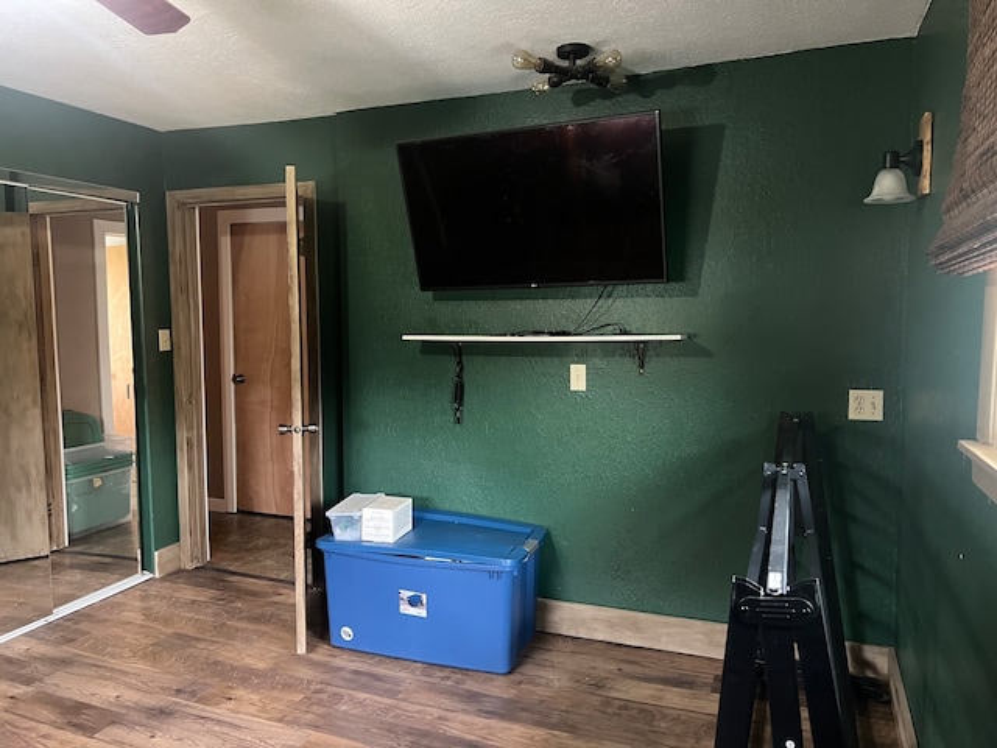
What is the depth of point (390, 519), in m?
2.971
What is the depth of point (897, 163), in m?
2.268
